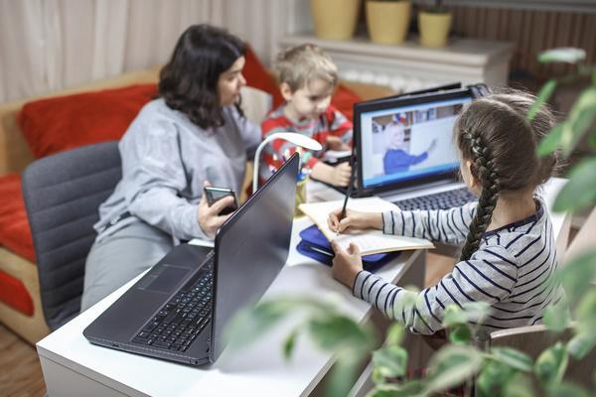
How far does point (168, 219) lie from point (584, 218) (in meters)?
1.46

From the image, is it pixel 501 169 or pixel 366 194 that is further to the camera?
pixel 366 194

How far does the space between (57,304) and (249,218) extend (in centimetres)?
102

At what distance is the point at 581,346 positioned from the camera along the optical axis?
576 mm

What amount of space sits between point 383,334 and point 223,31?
42.0 inches

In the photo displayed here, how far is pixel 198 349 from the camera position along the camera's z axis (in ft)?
3.72

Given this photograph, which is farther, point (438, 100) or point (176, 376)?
point (438, 100)

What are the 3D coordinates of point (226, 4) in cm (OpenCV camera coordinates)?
(-41, -111, 348)

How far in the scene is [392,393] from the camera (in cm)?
59

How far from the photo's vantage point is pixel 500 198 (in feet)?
4.09

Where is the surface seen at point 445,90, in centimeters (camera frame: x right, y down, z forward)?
(44, -32, 183)

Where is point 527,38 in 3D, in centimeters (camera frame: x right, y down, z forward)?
(130, -91, 344)

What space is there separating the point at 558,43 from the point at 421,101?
2020 mm

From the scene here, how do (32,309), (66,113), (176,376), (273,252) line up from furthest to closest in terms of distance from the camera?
1. (66,113)
2. (32,309)
3. (273,252)
4. (176,376)

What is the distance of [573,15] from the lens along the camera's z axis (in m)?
3.24

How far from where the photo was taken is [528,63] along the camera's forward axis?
353 cm

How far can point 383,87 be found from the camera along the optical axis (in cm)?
315

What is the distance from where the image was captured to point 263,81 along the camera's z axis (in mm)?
3271

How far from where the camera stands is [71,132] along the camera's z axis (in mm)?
2449

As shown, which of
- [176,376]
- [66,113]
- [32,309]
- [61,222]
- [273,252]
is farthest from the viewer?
[66,113]

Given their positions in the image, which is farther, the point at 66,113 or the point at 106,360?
the point at 66,113

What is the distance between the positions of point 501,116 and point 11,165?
6.80ft

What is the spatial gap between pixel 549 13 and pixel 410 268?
7.42 ft
